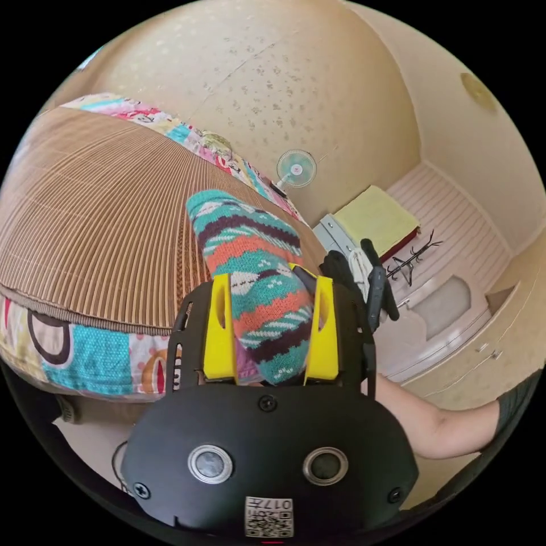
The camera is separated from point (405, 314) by 1.92m.
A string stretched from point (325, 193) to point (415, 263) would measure 1.74m.
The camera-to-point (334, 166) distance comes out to 1.76m.
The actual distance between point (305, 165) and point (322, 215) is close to 1.22m.
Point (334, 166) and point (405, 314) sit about 2.34m from each other.
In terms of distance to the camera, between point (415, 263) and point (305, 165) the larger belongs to point (415, 263).
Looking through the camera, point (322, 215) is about 2.46m away.
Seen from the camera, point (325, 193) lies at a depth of 2.10m.
